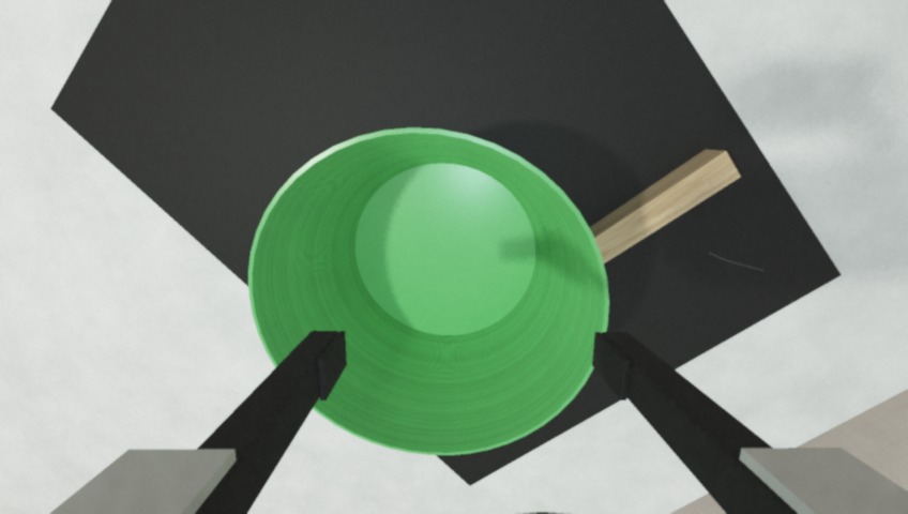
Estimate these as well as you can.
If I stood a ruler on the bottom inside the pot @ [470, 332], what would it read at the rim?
About 10.8 cm
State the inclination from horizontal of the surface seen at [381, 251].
About 0 deg
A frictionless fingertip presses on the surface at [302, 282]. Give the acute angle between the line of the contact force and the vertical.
About 79 deg
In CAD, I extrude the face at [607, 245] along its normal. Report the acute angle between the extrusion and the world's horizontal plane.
About 90 deg
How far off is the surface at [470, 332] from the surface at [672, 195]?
About 19.5 cm
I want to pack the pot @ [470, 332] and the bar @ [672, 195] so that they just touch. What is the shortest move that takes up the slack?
About 2.8 cm
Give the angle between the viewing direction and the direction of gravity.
About 20 deg
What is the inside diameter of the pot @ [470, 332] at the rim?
About 20.0 cm
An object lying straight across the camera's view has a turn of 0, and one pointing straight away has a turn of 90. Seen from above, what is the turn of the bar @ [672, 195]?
About 39 deg
